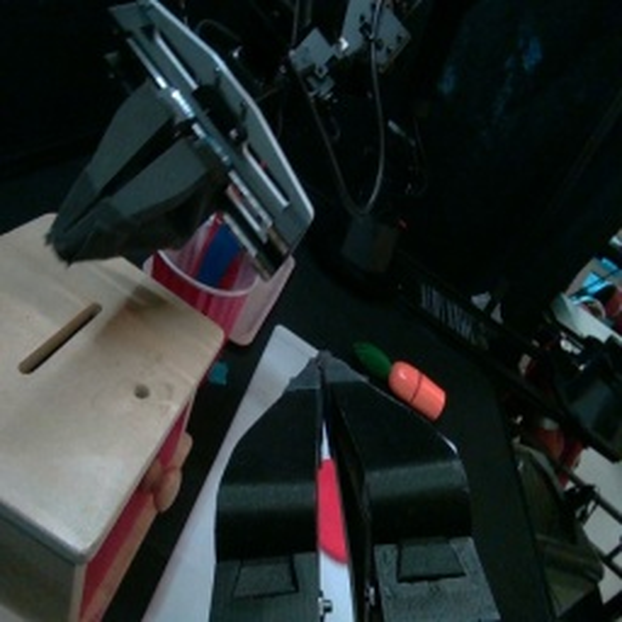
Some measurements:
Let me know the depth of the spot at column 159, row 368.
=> Seen from the camera, the spot at column 159, row 368 lies at a depth of 22.1 cm.
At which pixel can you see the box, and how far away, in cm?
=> column 74, row 402, 18.7 cm
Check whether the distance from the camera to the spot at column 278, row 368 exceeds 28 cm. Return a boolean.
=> true
